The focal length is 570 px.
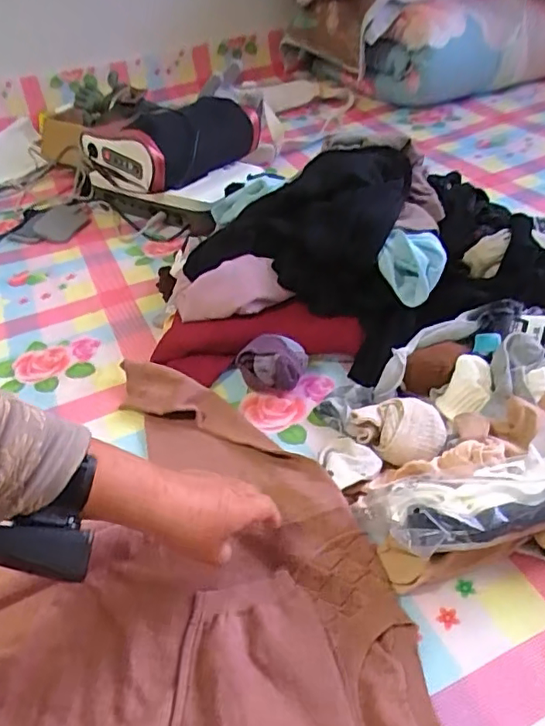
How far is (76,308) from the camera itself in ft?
3.099

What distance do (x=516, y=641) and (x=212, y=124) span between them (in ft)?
3.310

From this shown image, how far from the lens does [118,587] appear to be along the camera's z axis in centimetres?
53.8

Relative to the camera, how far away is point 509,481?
0.497m

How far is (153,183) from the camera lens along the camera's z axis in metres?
1.077

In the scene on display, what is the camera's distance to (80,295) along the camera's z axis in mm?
970

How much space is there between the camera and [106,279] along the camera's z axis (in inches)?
40.44

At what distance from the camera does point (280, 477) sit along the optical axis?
1.976 ft

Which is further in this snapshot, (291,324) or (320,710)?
(291,324)

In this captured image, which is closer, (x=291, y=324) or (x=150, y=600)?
(x=150, y=600)

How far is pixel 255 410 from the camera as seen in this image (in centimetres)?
70.7

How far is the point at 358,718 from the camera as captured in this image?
436mm

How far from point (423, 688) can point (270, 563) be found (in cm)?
16.6

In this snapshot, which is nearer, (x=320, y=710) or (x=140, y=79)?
(x=320, y=710)

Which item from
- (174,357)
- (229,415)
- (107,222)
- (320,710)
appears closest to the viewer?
(320,710)

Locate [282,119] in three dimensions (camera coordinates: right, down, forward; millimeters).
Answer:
(25, -625, 1469)

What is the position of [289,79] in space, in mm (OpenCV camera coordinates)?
(51, -835, 1683)

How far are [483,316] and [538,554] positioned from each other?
0.297 metres

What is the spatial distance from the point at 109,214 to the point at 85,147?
0.133 m

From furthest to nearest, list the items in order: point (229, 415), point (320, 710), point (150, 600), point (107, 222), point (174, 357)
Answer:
point (107, 222), point (174, 357), point (229, 415), point (150, 600), point (320, 710)

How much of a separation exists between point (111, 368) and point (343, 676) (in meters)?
0.490

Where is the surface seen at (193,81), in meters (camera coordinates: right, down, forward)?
(-0.213, -0.754, 1.532)

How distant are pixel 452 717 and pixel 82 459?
34.4cm
